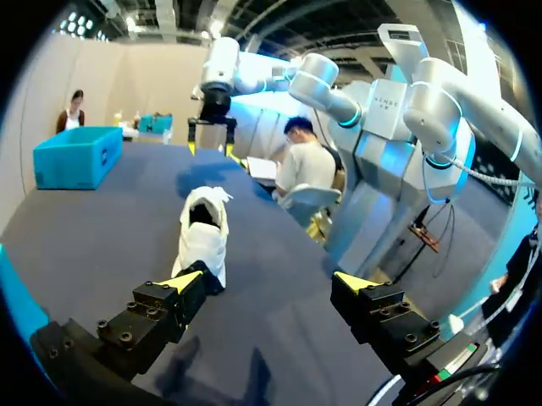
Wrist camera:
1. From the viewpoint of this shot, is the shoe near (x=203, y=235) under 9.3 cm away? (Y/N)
N
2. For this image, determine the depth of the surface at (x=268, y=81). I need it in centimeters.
Estimated at 67.9 cm.
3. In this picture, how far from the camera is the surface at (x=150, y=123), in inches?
I'd say 50.8 in.
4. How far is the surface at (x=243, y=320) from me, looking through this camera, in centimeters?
About 23.5 cm.
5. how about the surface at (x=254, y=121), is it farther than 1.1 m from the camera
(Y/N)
Y
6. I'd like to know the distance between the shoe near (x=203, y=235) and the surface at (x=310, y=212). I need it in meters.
1.131 m or so.
